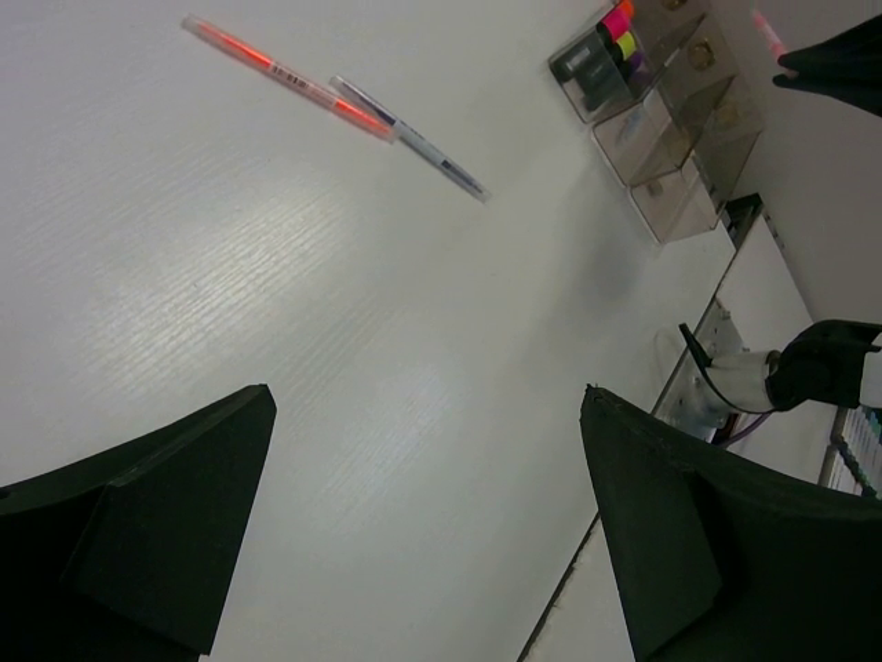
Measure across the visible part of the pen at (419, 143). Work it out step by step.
True span ≈ 15.2 cm
Edge pixels: (333, 77), (488, 197)
Span in pixels = √((488 - 333)² + (197 - 77)²) = 196 px
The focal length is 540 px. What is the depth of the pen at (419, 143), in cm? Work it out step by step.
Depth = focal length × true span / span in pixels = 540 × 15.2 / 196 = 41.9 cm
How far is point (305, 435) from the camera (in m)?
0.34
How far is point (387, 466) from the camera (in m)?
0.37
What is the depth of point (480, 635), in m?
0.40
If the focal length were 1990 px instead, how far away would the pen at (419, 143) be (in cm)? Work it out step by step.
Depth = focal length × true span / span in pixels = 1990 × 15.2 / 196 = 154.3 cm
